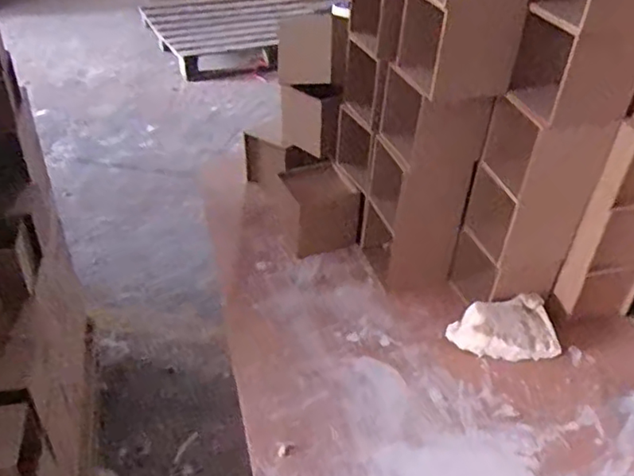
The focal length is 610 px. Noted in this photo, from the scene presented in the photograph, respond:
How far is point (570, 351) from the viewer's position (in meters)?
0.88

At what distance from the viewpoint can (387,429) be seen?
30.51 inches

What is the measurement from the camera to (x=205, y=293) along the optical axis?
2.16m

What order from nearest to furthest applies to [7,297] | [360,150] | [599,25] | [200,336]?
[599,25], [360,150], [7,297], [200,336]

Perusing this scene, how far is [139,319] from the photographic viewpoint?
2086mm

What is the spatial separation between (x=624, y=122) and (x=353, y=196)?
43.4cm

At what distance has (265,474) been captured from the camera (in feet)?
2.28

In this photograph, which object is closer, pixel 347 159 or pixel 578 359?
pixel 578 359

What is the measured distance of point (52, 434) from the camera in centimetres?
131.5

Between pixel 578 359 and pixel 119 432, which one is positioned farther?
pixel 119 432

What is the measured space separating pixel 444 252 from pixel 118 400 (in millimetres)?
1162

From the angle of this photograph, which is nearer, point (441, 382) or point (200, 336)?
point (441, 382)

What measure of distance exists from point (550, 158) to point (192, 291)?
65.17 inches

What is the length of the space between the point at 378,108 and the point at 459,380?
1.344 ft

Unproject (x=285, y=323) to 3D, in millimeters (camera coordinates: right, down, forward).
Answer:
(-50, 134, 954)

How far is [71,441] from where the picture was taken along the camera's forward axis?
1402mm

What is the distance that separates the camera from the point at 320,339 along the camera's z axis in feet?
2.95

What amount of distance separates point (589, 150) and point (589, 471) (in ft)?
1.29

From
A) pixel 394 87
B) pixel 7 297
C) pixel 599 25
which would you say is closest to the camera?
pixel 599 25

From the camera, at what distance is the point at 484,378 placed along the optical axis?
32.96 inches

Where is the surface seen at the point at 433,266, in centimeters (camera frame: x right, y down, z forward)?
(18.9, 4.6, 98.9)

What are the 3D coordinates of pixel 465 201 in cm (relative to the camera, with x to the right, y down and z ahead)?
(22.4, -5.4, 91.5)

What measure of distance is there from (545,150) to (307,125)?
19.41 inches
